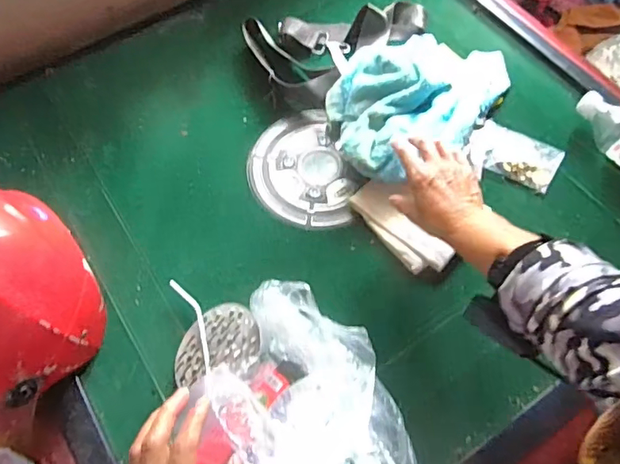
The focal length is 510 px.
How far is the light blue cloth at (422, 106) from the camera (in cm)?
69.4
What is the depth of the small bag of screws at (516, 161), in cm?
69.3
